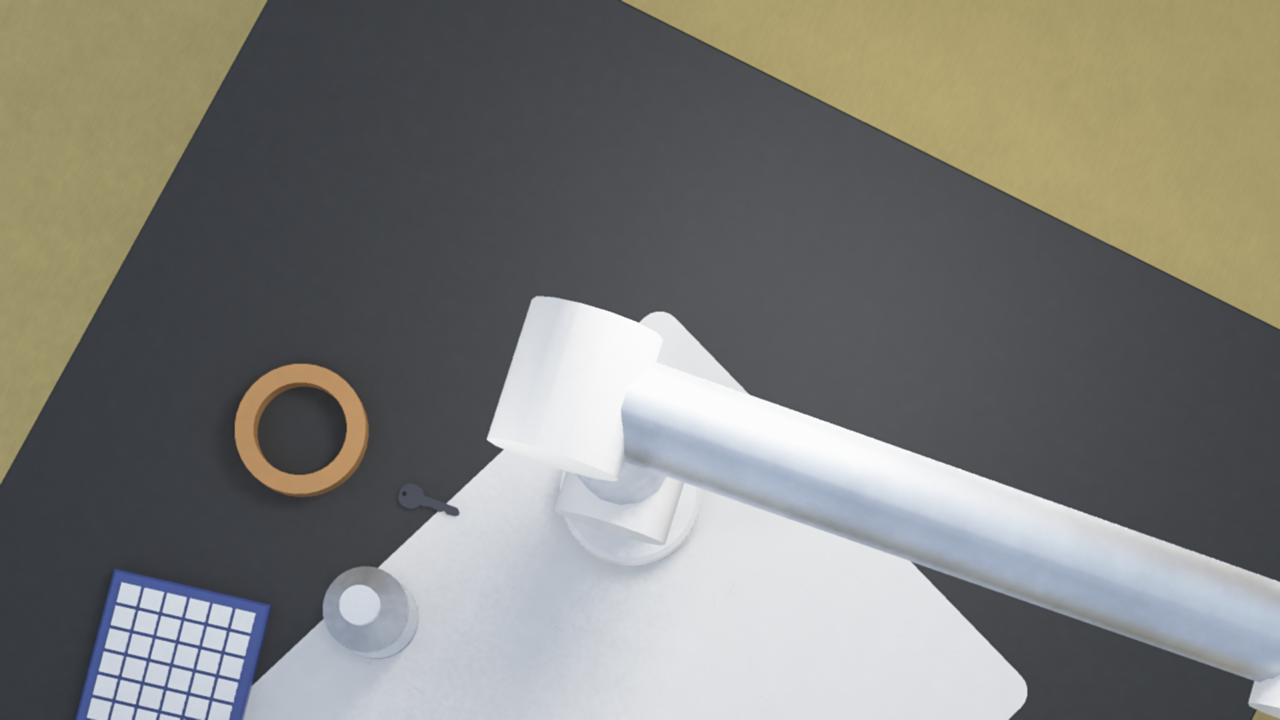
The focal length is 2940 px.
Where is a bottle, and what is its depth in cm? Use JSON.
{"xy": [370, 612], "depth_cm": 222.5}
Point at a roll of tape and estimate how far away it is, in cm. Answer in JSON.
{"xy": [271, 390], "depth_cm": 238.4}
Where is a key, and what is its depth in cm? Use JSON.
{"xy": [419, 500], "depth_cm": 239.0}
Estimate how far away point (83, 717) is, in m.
2.355
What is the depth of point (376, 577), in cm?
226.4
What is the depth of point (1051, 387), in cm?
240.4
